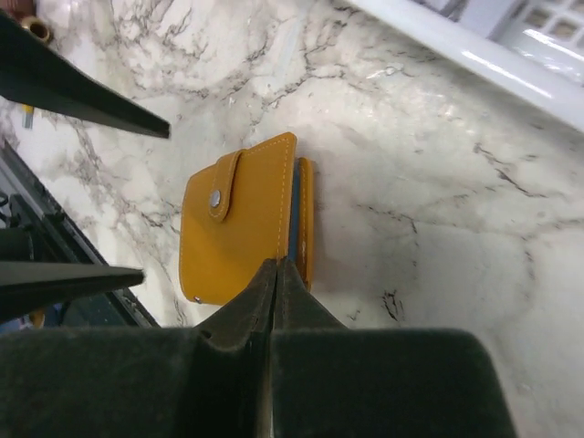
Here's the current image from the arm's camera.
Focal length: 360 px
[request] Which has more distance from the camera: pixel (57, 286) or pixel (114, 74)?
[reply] Pixel (114, 74).
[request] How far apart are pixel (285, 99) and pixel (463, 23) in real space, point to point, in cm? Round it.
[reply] About 9 cm.
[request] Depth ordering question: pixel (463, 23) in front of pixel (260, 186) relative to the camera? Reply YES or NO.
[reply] YES.
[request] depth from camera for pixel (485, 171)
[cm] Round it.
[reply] About 13 cm.
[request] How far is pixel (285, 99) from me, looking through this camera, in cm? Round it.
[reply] About 19 cm.
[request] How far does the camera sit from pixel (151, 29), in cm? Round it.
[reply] About 27 cm.
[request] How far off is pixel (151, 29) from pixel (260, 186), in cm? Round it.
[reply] About 18 cm.
